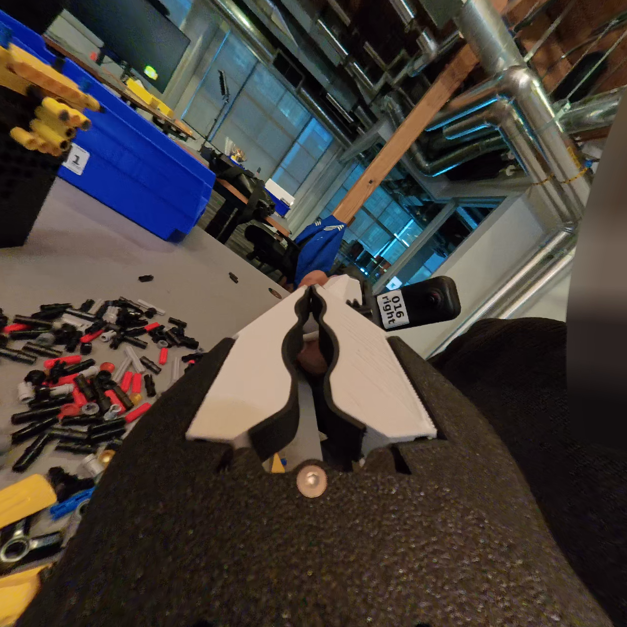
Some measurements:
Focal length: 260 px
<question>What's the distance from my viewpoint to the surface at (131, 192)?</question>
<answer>13.2 in</answer>
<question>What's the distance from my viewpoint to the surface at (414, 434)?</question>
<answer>2.5 in</answer>
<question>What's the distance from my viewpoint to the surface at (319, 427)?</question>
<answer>12.2 in</answer>
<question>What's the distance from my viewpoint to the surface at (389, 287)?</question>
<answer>177.1 in</answer>
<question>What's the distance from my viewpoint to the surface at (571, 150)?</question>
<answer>79.8 in</answer>
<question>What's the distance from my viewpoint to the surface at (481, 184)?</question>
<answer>128.2 in</answer>
